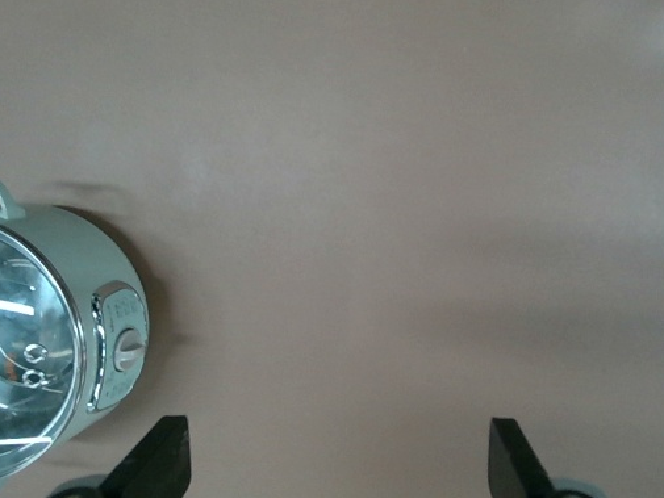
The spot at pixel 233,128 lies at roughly 55.2cm from the camera.
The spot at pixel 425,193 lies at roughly 53.5cm from the camera.
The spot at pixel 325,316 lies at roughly 55.8cm from the camera.
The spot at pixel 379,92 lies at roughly 53.1cm from the camera.
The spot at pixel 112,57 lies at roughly 55.9cm from the camera.
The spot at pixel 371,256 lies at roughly 54.7cm from the camera.
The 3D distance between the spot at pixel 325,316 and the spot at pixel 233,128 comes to 22.4cm.
